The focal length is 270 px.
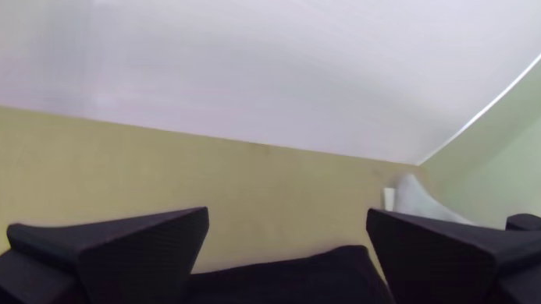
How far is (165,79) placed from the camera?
446mm

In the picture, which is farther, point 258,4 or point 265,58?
point 265,58

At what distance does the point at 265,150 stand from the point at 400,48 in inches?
14.39

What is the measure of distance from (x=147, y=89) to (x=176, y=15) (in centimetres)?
15.6

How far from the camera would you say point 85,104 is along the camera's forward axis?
16.78 inches

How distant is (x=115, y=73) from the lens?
40.1cm

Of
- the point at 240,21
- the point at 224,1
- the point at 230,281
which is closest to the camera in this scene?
the point at 230,281

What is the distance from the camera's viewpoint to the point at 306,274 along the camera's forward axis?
332 mm

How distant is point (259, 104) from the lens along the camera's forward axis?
0.558 m

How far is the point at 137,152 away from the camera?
1.102ft

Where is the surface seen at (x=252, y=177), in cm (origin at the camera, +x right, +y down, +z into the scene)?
(-2.8, 3.9, 41.5)

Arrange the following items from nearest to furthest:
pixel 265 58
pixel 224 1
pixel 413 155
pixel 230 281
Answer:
pixel 230 281
pixel 224 1
pixel 265 58
pixel 413 155

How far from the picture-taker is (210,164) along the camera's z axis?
0.387 meters

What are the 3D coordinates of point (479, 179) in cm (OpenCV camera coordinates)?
(153.7, 21.5, 154.4)

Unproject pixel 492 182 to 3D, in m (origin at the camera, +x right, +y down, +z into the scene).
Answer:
(1.594, 0.234, 1.444)

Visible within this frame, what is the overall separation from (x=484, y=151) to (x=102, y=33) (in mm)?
1862

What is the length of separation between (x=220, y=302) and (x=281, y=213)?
0.173m

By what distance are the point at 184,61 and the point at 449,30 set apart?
0.576 metres

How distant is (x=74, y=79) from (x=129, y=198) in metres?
0.271

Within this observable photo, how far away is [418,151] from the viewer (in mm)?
978

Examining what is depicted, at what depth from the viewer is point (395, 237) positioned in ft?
0.270

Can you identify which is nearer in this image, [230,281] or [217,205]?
[230,281]

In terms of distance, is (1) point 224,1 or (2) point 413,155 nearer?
(1) point 224,1
